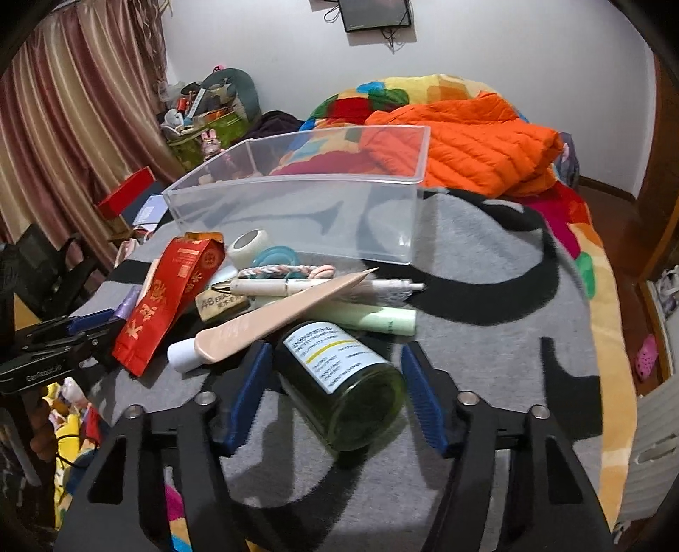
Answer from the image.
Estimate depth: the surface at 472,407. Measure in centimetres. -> 6.7 centimetres
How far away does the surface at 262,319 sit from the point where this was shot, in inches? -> 5.7 inches
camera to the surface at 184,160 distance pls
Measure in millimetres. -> 1596 millimetres
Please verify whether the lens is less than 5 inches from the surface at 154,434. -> yes
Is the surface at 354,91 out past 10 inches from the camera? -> yes
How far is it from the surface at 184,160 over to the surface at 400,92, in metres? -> 1.655 metres
